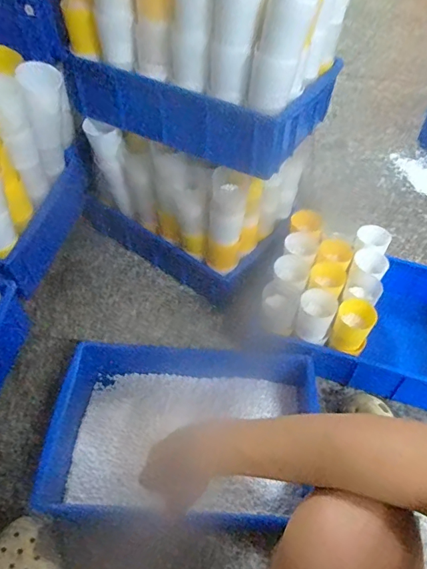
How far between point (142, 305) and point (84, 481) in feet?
1.183

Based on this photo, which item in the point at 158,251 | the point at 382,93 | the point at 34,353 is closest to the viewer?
the point at 34,353

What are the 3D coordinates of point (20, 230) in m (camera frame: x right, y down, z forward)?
(-0.300, -0.081, 0.718)

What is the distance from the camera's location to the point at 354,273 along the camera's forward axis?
781mm

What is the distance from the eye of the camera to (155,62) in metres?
0.715

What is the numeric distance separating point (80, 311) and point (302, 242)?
0.466m

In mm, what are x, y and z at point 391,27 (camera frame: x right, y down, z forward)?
(735, -1051, 1873)

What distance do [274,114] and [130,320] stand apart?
18.43 inches

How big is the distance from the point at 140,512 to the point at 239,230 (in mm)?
489

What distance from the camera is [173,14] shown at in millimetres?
654

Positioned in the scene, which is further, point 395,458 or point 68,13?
point 68,13

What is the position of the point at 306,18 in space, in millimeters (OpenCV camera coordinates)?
(120, -337, 588)

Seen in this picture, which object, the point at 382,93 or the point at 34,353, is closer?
the point at 34,353

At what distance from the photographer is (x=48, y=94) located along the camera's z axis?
697mm

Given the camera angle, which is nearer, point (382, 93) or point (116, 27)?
point (116, 27)

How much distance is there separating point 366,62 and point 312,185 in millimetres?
821

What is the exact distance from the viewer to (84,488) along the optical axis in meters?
0.666

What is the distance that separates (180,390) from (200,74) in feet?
1.652

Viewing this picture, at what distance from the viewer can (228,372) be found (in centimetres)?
79.1

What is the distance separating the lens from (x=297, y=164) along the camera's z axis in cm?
86.8

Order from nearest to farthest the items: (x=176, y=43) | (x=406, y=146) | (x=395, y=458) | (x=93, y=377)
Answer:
(x=395, y=458), (x=176, y=43), (x=93, y=377), (x=406, y=146)

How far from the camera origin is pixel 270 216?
0.880m

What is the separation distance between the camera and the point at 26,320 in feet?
2.231
